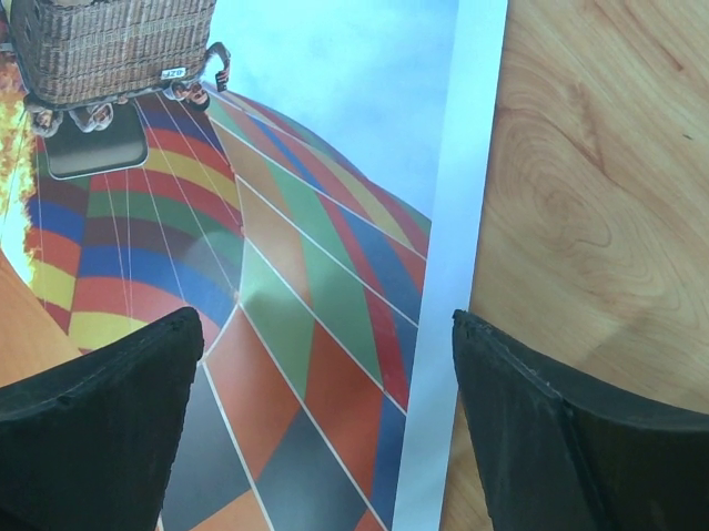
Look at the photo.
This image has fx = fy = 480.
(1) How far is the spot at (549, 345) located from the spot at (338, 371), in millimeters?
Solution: approx. 75 mm
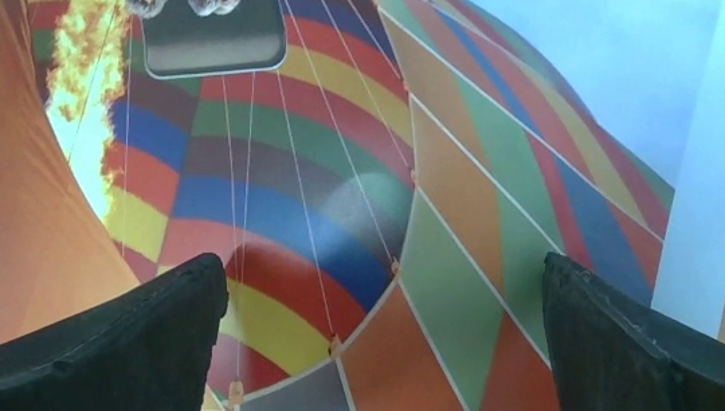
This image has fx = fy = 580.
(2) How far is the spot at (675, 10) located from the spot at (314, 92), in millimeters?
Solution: approx. 94 mm
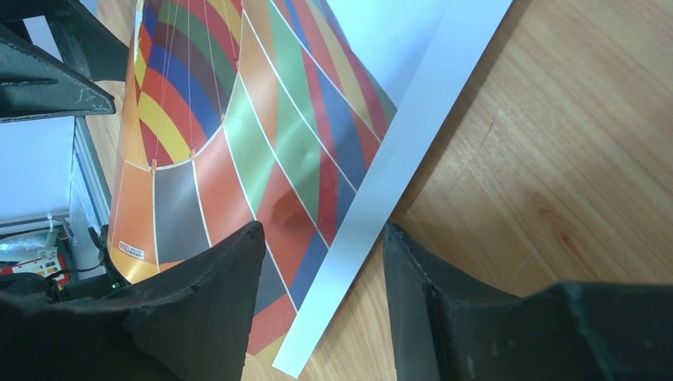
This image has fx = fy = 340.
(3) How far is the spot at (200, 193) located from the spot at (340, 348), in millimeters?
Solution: approx. 122 mm
